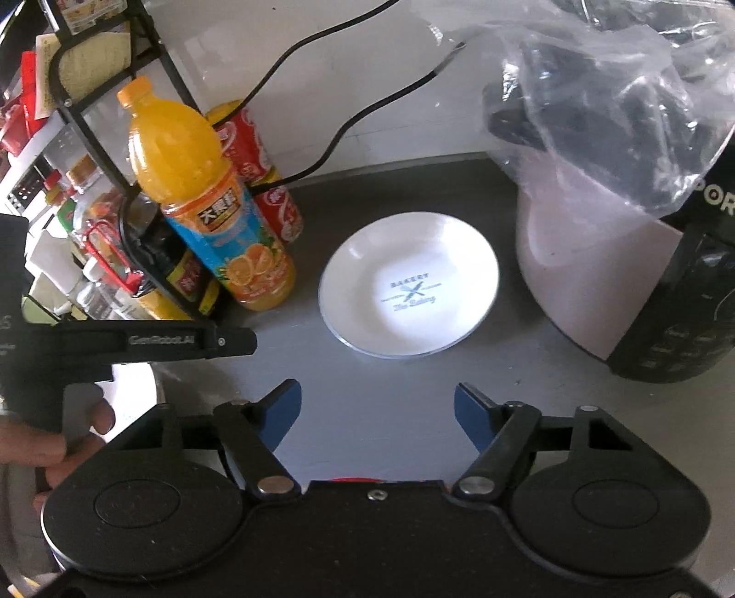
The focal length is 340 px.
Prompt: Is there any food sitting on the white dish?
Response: No, the white dish is empty.

Prompt: Which one is more in the foreground, pixel <514, 89> or pixel <455, 203>? Use a full sentence.
Response: Weighing pixel <514, 89> against pixel <455, 203> for camera distance, the nearer is pixel <514, 89>.

Prompt: Depth reading at pixel <464, 126>? Use a full sentence.
Response: The range from the camera to pixel <464, 126> is 14.3 in.

Prompt: Looking at this photo, what's the depth of the small bakery dish @ <408, 285>? Use a full sentence.
Response: The small bakery dish @ <408, 285> lies at roughly 13.9 in from the camera.

Prompt: Depth to pixel <147, 67>, please. Use a full sentence.
Response: From the lens, pixel <147, 67> is about 10.2 in away.

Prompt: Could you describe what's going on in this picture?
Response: A gripper with two dark jaws faces a gray counter where a white dish with printed lettering sits near the wall. To the left are a bottle of orange drink, red cans and a black rack crowded with bottles and containers, with a hand holding another black device at the edge. On the right is a rounded appliance with a black control panel, partly covered by clear plastic.

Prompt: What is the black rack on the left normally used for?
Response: It is normally used for storing and organizing things like bottles and seasonings.

